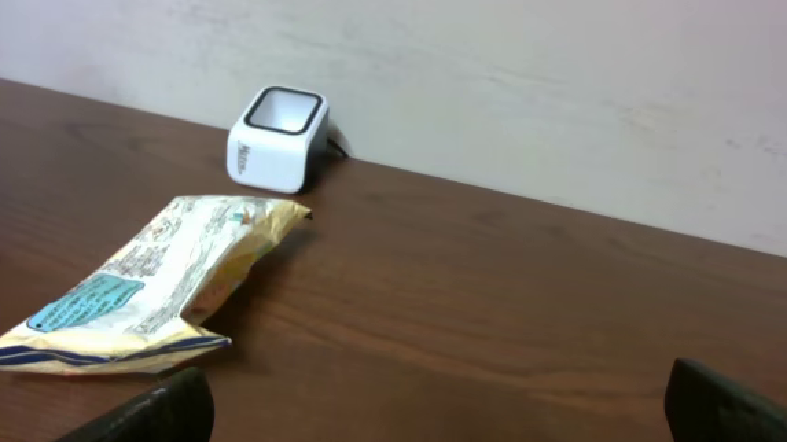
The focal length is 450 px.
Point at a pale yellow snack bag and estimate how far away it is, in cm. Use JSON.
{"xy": [120, 327], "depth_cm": 24.8}
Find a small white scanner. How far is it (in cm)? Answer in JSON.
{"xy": [278, 136], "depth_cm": 48.1}
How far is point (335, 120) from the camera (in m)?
0.608
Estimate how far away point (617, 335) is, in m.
0.396
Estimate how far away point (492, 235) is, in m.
0.511
